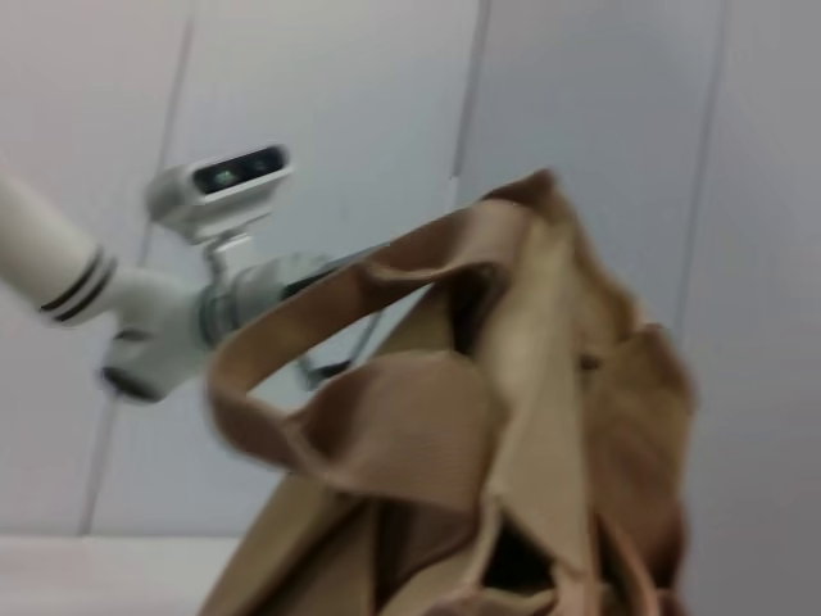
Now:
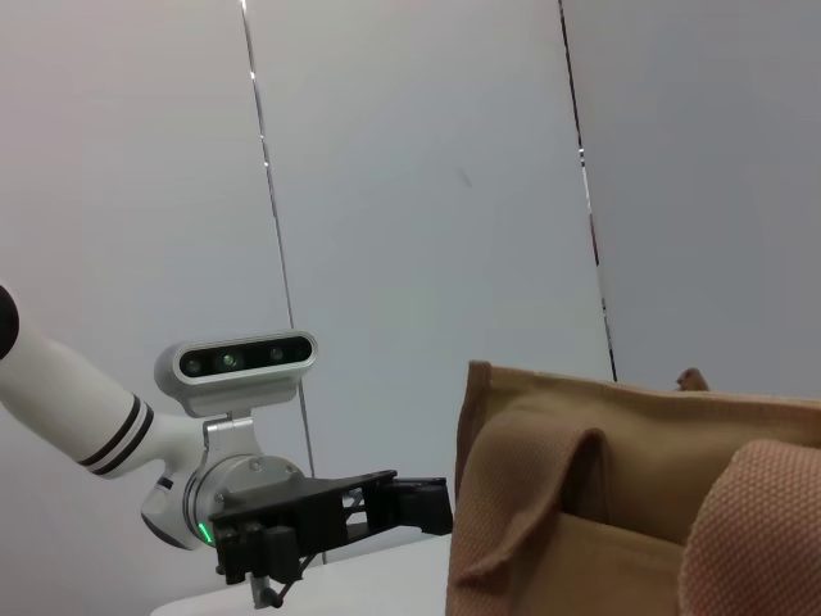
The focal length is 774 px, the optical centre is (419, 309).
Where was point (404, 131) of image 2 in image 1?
[309, 142]
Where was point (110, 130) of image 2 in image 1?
[27, 27]
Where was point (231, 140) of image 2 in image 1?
[144, 85]
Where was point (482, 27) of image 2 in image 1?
[405, 81]
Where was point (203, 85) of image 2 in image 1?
[135, 23]
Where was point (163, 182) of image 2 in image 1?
[61, 98]
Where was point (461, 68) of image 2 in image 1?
[376, 108]
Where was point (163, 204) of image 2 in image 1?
[54, 119]
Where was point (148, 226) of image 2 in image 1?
[30, 134]
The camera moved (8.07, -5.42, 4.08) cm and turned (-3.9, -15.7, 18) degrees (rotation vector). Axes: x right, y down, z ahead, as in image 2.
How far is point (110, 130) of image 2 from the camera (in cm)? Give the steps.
In image 1: (27, 27)
Lens distortion: small
Without the rotation = (27, 27) rotated by (3.9, 15.7, -18) degrees = (191, 93)
Disparity in x = 191 − 110 = 81 px
Pixels from centre = 191 − 419 = -228 px
Depth = (focal length × move right − pixels from centre × move ahead) ÷ disparity = (774 × 8.07 − (-228) × 4.08) ÷ 81 = (6246.18 − (-930.24)) ÷ 81 = 7176.42 ÷ 81 = 88.6 cm
